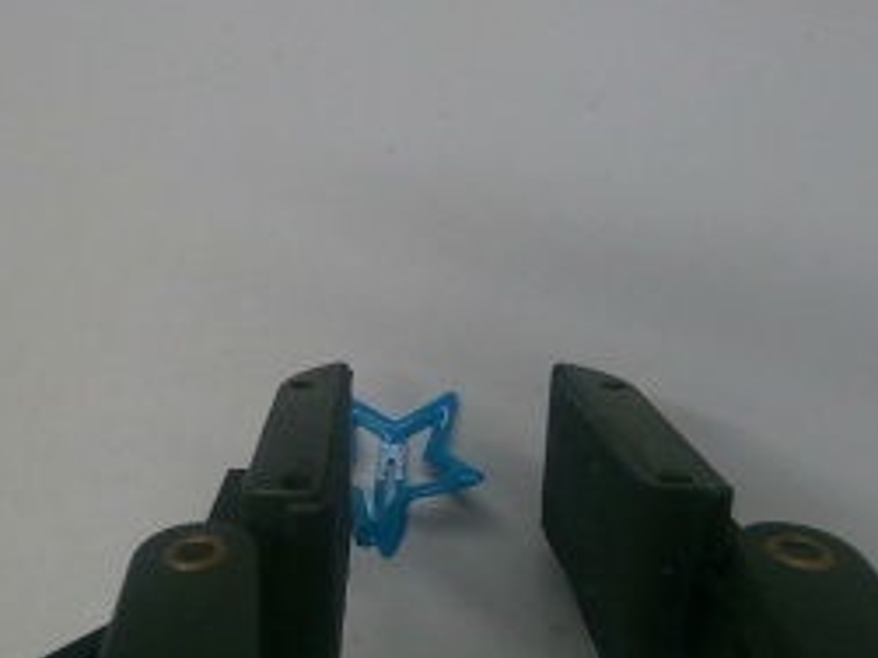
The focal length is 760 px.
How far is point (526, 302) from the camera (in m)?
0.134
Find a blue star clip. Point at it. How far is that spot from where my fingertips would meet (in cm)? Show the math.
Where the fingertips would meet: pixel (426, 422), depth ≈ 11.2 cm
Blue star clip: pixel (397, 491), depth ≈ 12.5 cm
Forward = object depth − fingertip depth = 12.5 − 11.2 = 1.3 cm
Right of the fingertips ≈ -0.4 cm
Down from the fingertips ≈ 1.2 cm
Straight-line distance = √(forward² + right² + down²) = √(1.3² + (-0.4)² + 1.2²) = 1.8 cm
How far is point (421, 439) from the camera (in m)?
0.128
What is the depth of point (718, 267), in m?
0.129
